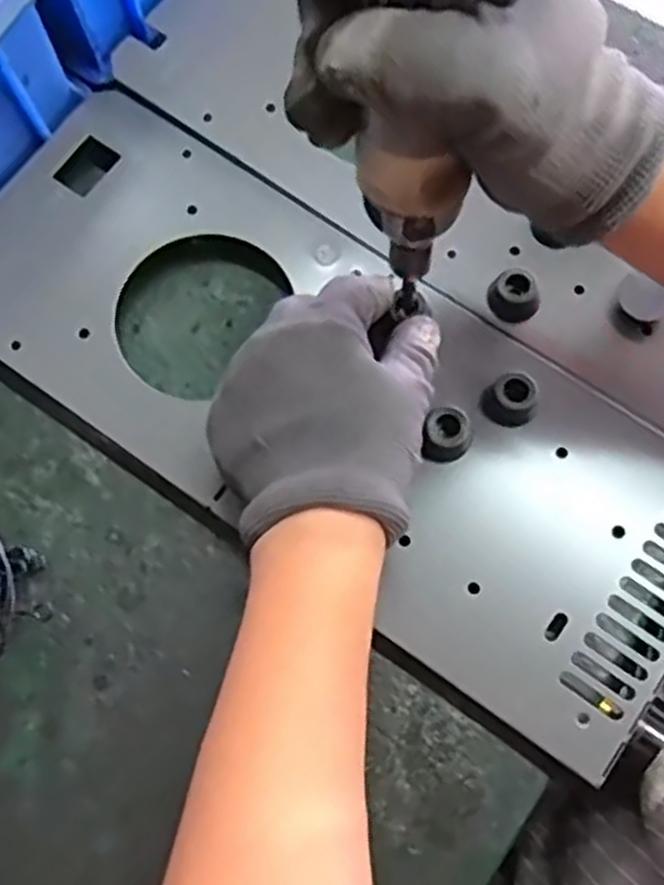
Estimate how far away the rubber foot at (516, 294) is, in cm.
37.8
